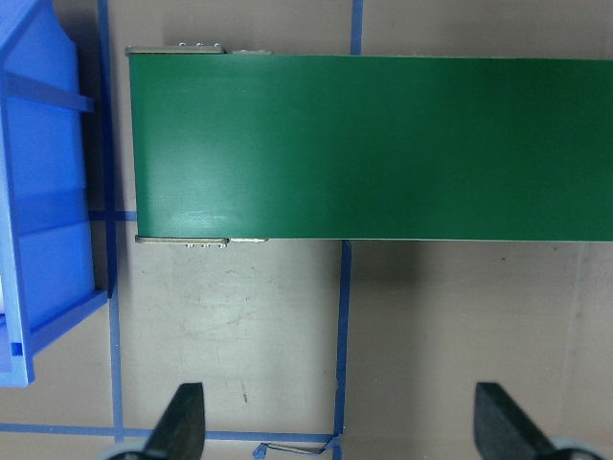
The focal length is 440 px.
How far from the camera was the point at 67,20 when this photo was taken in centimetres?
41.9

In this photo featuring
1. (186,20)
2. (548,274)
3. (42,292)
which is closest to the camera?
(42,292)

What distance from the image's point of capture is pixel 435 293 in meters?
0.461

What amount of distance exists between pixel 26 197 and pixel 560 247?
0.488 meters

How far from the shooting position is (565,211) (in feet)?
1.237

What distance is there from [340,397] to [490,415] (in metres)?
0.368

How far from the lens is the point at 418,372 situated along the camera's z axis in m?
0.474

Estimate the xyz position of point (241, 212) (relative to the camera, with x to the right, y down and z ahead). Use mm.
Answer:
(-57, -17, 378)

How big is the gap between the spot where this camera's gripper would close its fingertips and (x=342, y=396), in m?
0.341

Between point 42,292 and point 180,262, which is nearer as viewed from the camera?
point 42,292

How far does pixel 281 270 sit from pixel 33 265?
21.8 centimetres

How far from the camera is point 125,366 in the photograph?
1.555 ft

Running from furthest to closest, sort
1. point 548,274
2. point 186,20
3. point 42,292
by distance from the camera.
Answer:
point 548,274 → point 186,20 → point 42,292

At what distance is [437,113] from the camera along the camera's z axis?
1.201 ft

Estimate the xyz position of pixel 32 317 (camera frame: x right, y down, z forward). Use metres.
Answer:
(-0.216, 0.067, 0.345)

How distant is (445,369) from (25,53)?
1.566 ft

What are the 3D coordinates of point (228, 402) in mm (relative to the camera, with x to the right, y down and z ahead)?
(-87, 185, 480)

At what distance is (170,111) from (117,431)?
35.3cm

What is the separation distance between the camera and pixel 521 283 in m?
0.459

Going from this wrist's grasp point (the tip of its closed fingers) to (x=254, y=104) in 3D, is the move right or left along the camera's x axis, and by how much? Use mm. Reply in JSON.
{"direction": "left", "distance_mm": 57}

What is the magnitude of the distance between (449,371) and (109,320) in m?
0.364

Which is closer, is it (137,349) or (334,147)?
(334,147)

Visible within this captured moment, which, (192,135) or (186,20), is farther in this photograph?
(186,20)

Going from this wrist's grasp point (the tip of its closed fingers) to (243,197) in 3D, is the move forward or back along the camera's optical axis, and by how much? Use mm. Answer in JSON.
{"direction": "forward", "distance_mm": 216}

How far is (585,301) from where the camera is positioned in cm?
46.2

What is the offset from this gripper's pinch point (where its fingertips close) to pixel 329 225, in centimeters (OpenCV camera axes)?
(0.5, -6.3, 21.8)

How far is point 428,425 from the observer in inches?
19.04
